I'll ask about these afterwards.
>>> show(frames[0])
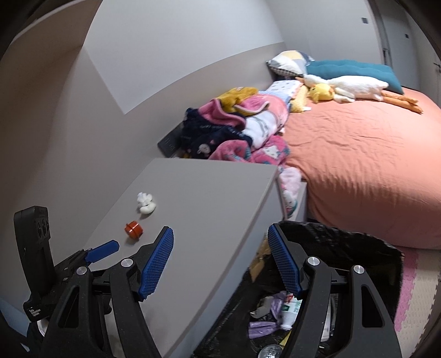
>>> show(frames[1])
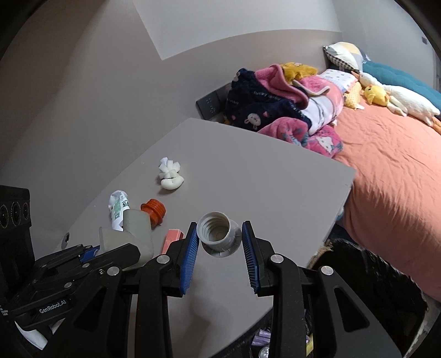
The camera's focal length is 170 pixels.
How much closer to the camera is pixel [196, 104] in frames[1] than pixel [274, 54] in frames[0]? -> 899 millimeters
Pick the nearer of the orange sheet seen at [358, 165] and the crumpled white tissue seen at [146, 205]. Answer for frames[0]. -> the crumpled white tissue
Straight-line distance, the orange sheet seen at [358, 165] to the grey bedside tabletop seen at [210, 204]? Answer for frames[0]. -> 669 millimeters
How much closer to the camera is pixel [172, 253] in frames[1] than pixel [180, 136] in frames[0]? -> 623 millimeters
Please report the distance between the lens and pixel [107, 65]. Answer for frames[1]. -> 277 millimeters
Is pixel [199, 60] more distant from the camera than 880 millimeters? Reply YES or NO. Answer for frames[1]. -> NO
